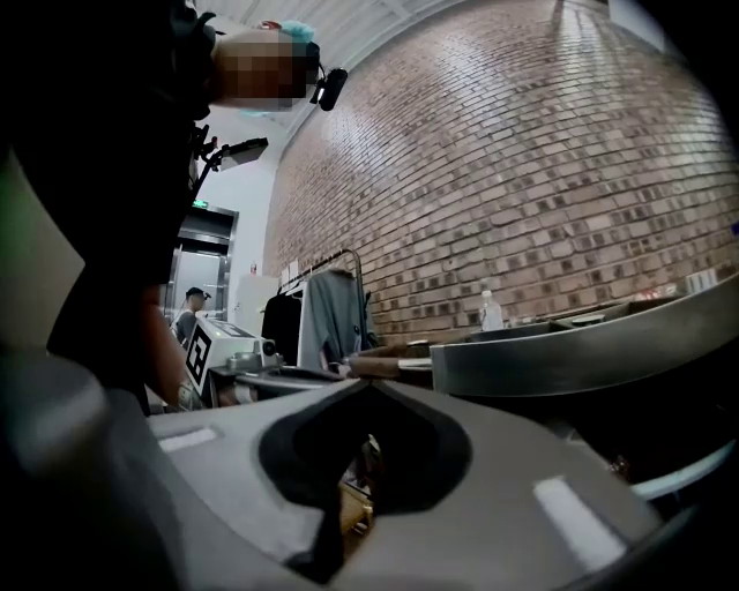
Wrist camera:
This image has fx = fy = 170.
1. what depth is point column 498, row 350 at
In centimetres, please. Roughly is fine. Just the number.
20
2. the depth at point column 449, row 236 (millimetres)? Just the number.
718
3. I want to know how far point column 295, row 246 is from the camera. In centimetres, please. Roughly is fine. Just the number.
181
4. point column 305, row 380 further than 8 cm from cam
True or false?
True.
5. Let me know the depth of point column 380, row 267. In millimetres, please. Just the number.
970
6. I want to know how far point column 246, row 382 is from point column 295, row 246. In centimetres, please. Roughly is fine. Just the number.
194
